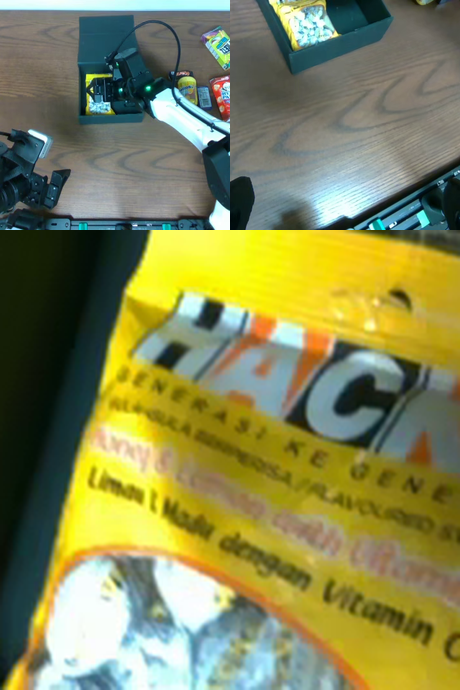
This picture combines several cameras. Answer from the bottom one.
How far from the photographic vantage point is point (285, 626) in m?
0.154

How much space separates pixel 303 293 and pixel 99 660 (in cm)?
8.4

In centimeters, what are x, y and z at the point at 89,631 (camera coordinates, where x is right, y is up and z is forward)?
(-2.8, -3.4, 16.7)

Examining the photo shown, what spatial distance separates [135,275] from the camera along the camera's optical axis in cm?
19.3

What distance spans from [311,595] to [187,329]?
0.064 m

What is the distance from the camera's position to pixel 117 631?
16.5 cm

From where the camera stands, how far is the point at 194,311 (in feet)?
0.610

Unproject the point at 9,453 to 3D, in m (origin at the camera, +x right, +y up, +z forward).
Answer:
(-0.051, 0.002, 0.190)

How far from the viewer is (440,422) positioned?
165 mm

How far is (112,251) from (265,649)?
105 mm

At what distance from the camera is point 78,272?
0.201 metres

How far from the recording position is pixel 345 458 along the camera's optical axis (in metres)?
0.164

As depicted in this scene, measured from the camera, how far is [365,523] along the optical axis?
157 mm

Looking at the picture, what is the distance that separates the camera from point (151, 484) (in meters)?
0.169

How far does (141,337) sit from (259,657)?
0.073 m

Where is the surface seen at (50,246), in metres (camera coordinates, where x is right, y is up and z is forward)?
(-0.040, 0.048, 0.186)
